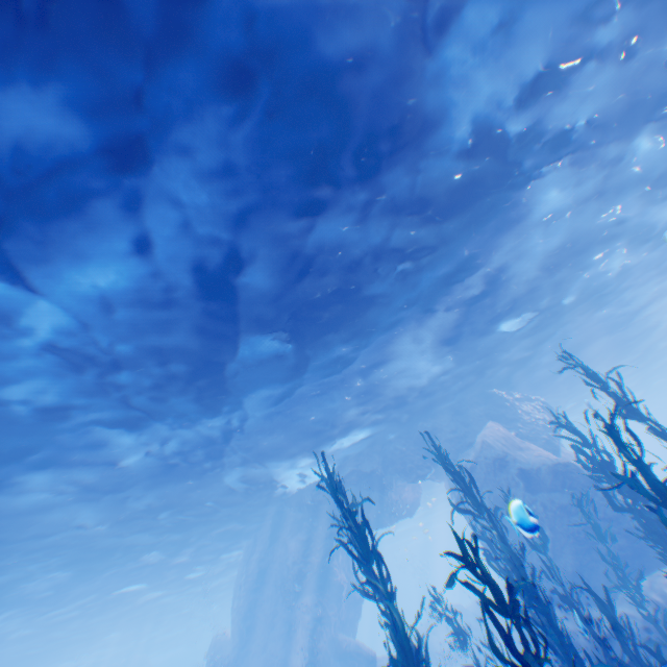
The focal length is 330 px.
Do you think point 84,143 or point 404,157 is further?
point 404,157

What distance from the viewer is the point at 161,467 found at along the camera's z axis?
13680 millimetres

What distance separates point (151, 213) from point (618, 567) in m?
14.3

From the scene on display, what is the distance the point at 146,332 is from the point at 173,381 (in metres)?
2.24

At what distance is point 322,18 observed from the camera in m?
5.51

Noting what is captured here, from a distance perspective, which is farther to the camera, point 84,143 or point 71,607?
point 71,607

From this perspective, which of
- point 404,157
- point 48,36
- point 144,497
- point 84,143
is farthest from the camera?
point 144,497

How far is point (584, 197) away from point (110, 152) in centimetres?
1318

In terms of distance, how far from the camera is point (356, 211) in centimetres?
832

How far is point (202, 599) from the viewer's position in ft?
116

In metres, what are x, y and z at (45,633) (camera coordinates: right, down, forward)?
(-21.02, 21.86, 24.33)

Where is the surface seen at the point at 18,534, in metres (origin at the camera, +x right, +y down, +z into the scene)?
(-12.78, 8.13, 13.52)

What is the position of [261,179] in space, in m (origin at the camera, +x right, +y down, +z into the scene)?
(-1.52, -3.22, 6.99)

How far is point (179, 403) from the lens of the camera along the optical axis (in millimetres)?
11234

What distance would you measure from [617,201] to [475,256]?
18.4 feet

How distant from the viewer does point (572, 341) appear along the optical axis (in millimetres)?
19578

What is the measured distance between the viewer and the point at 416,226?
30.6ft

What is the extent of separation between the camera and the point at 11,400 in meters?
8.77

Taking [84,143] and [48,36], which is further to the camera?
[84,143]

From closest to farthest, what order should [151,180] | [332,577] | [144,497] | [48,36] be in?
[48,36] → [151,180] → [144,497] → [332,577]

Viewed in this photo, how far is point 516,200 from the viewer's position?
9.96 meters

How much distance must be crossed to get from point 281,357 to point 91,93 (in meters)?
7.96

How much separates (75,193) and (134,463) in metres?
10.5
